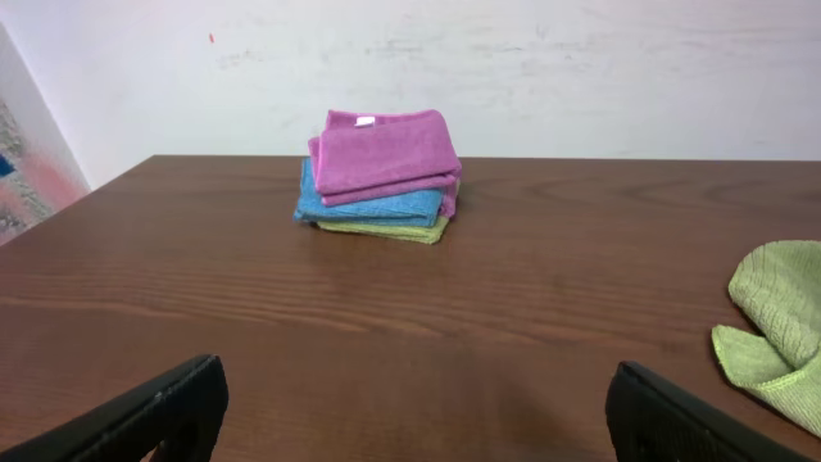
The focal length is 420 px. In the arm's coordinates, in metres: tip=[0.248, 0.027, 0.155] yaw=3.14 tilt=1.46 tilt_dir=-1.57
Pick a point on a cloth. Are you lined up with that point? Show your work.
Cloth: pixel (771, 363)
Going straight down, the gripper lands: below the image
Gap right in the image ≈ 0.238 m
Gap up in the image ≈ 0.127 m
Image right, in the arm's axes = (cos(yaw), sin(yaw)) = (cos(3.14), sin(3.14)) = (-1.000, 0.002)
Image up, in the arm's axes = (-sin(yaw), cos(yaw)) = (-0.002, -1.000)
Move = gap right × image right + gap up × image up = 0.238 × (-1.000, 0.002) + 0.127 × (-0.002, -1.000) = (-0.238, -0.127) m
New position = tip + move = (0.248, 0.027) + (-0.238, -0.127) = (0.010, -0.100) m
Length of the move = √((-0.238)² + (-0.127)²) = 0.270 m
Lined up (within 0.02 m)? 0.270 ≥ 0.02, so no
